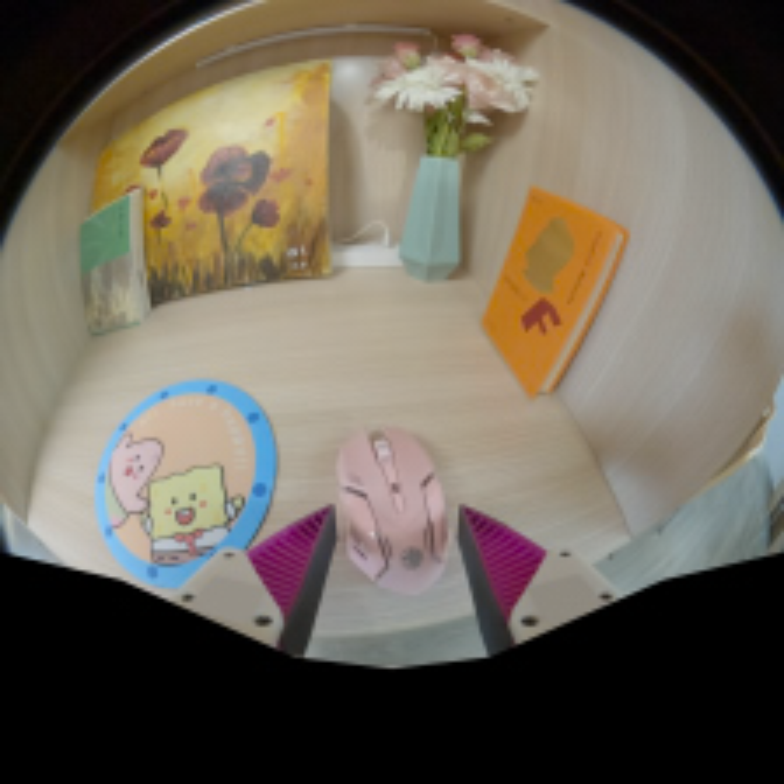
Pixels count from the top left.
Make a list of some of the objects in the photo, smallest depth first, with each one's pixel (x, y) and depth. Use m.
pink computer mouse: [390, 491], 0.175 m
round cartoon mouse pad: [190, 474], 0.208 m
orange book: [561, 264], 0.224 m
teal vase: [428, 243], 0.395 m
white power strip: [365, 253], 0.474 m

